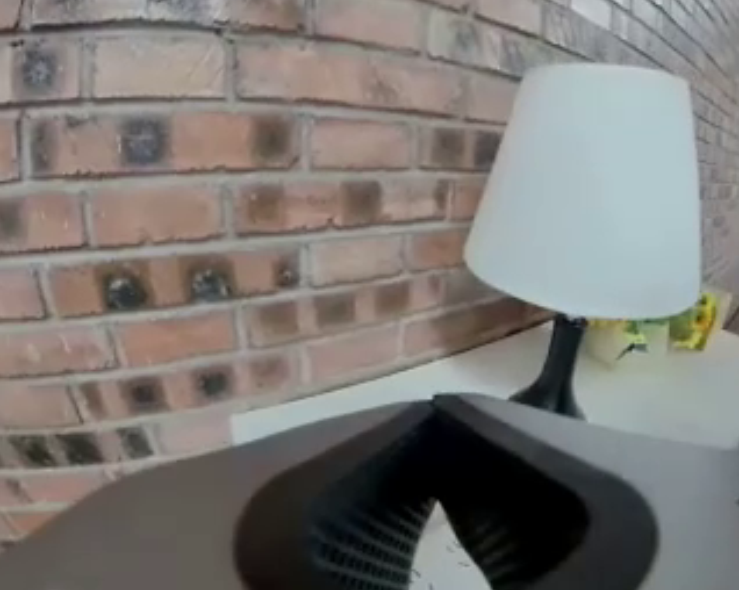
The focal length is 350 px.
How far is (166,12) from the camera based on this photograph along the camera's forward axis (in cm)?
21.0

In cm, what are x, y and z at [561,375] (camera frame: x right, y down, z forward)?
(19.4, 9.0, 33.3)

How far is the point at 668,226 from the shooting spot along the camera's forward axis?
181 mm

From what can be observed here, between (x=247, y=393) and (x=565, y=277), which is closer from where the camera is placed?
(x=565, y=277)

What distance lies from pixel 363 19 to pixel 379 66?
0.048m

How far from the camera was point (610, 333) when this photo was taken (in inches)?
15.85

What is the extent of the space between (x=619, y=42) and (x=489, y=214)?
491 millimetres

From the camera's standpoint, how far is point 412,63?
0.303 meters

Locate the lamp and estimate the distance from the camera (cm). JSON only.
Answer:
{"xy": [591, 193], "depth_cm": 19.0}

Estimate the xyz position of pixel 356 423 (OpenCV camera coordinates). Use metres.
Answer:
(-0.004, 0.037, 0.102)

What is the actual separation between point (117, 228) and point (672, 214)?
429 mm

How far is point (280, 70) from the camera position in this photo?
0.869 feet

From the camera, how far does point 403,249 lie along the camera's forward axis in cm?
39.3

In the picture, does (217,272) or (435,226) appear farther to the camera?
(435,226)

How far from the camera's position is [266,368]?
0.385 metres

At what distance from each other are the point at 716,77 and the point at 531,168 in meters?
1.088

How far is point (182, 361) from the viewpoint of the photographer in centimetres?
34.3

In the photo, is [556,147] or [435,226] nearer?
[556,147]
